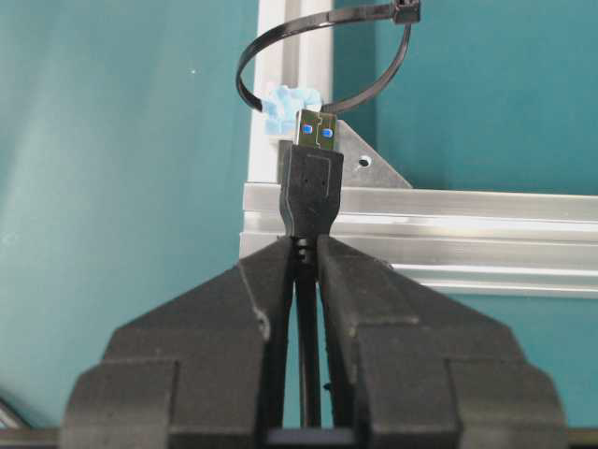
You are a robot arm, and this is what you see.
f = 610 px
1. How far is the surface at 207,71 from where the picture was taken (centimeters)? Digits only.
26.0
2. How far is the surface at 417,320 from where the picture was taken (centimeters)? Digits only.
7.3
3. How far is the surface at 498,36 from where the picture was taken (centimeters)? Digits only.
26.8
